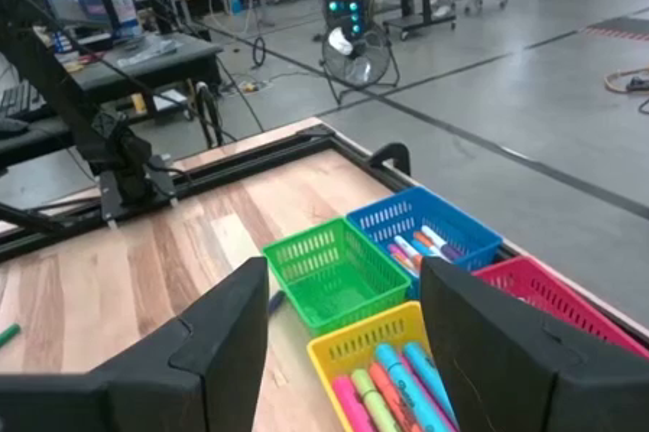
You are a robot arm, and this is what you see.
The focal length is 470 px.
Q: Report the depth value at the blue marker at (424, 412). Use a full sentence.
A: The distance between the lens and the blue marker at (424, 412) is 14.3 in.
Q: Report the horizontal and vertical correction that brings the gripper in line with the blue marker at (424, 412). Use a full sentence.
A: To face the blue marker at (424, 412) head-on, the hand should translate 3.4 in right and 9.2 in down.
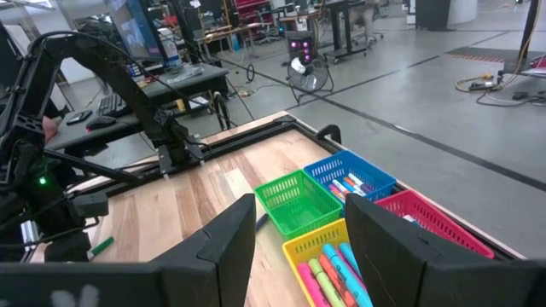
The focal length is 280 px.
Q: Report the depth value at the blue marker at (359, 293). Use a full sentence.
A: The distance between the lens and the blue marker at (359, 293) is 13.8 in.
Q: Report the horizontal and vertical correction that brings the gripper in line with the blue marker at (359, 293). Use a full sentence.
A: To face the blue marker at (359, 293) head-on, the hand should translate 3.9 in right and 9.2 in down.
